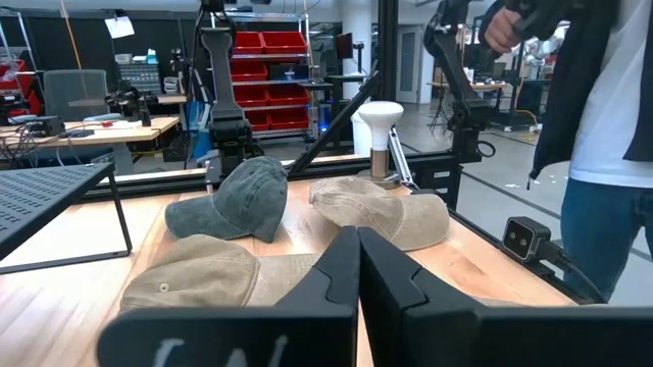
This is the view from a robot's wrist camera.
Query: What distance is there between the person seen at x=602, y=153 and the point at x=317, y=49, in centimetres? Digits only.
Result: 443.2
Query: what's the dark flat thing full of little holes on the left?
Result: a perforated metal stand or shelf
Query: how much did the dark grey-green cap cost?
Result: i can't tell the price of the cap from a photo.
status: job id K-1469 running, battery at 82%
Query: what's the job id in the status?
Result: K-1469
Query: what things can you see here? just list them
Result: caps, robot arms, red bins, a wooden table, a person
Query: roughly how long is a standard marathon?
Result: about 42.2 km
